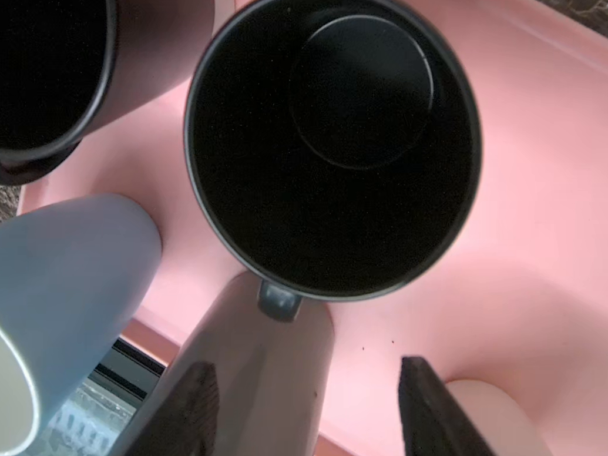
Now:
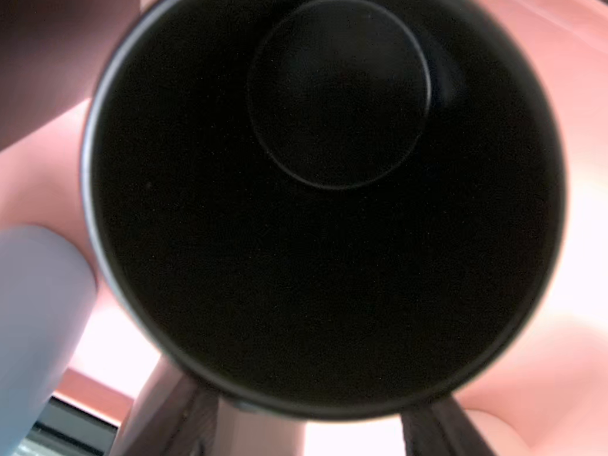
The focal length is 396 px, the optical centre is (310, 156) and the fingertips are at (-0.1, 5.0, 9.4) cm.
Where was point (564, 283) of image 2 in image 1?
[556, 260]
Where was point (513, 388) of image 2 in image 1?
[516, 362]
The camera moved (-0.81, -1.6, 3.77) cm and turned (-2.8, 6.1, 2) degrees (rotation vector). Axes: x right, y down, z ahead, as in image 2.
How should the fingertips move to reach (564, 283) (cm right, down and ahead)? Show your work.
Same point in image 1: (556, 260)
Lens distortion: small
Corrected for the turn = (556, 260) rotated by (2.8, -6.1, -2) degrees = (502, 227)
Shift in x = 502 − 564 = -62 px
Pixels from centre = 502 − 310 = 192 px
Depth = (focal length × move right − pixels from centre × move ahead) ÷ shift = (396 × (-0.81) − 192 × 3.77) ÷ (-62) = (-320.76 − 723.84) ÷ (-62) = -1044.6 ÷ (-62) = 16.8 cm
Right of the camera ≈ 10.8 cm
Down from the camera ≈ 5.1 cm
From the fingertips = (right, down, depth) − fingertips = (10.8, 5.1, 16.8) − (-0.1, 5.0, 9.4) = (10.9, 0.1, 7.4) cm
Is that point where the fingertips would close? no
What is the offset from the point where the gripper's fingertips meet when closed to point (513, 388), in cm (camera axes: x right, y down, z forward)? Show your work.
Same point in image 1: (516, 362)
Lens distortion: small
Corrected for the turn = (516, 362) rotated by (2.8, -6.1, -2) degrees = (467, 323)
Shift in y = 323 − 388 = -65 px
Pixels from centre = 323 − 156 = 167 px
Depth = (focal length × move down − pixels from centre × move ahead) ÷ shift = (396 × (-1.6) − 167 × 3.77) ÷ (-65) = (-633.6 − 629.59) ÷ (-65) = -1263.19 ÷ (-65) = 19.4 cm
Right of the camera ≈ 10.0 cm
Down from the camera ≈ 10.7 cm
From the fingertips = (right, down, depth) − fingertips = (10.0, 10.7, 19.4) − (-0.1, 5.0, 9.4) = (10.1, 5.7, 10.0) cm
Is that point where the fingertips would close? no
